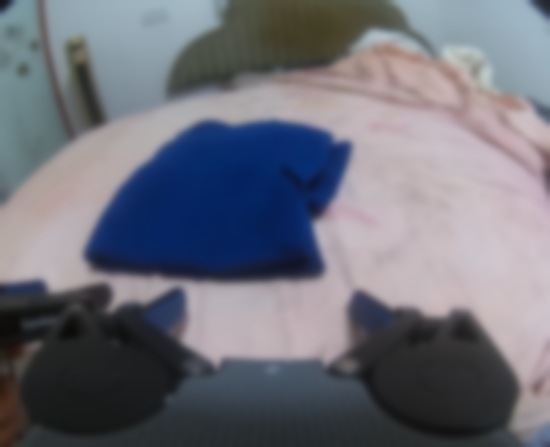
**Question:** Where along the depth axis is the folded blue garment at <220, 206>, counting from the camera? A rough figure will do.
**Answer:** 0.20 m

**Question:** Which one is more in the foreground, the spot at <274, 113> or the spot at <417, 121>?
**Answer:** the spot at <417, 121>

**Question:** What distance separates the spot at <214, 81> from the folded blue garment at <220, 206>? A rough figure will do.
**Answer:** 1.51 m

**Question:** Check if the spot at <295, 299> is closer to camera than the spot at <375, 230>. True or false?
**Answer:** true

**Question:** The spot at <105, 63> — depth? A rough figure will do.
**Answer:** 1.07 m

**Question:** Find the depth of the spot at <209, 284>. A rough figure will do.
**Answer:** 0.18 m

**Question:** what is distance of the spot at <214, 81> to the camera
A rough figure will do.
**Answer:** 1.37 m

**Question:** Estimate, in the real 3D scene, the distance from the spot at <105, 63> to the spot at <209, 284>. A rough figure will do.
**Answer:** 1.70 m

